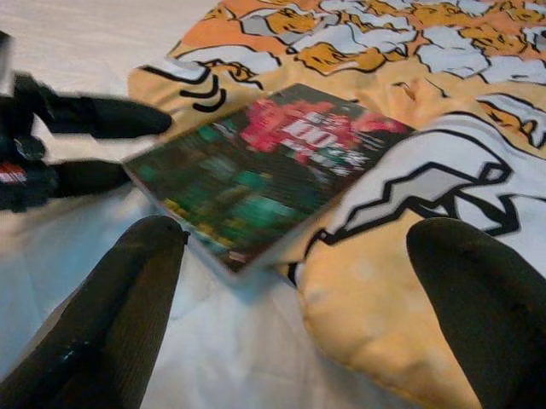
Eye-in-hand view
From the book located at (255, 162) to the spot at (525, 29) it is 67.1 centimetres.
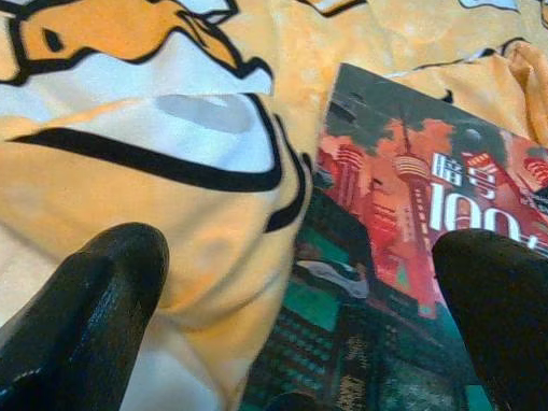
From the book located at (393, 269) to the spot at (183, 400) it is 8.7 centimetres.
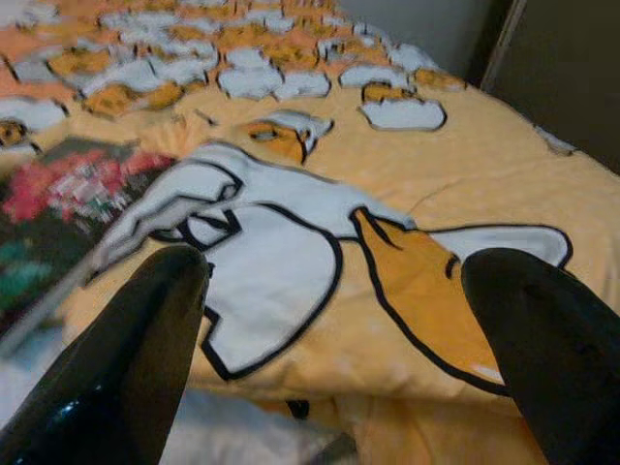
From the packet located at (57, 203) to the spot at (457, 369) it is 31.8 centimetres.
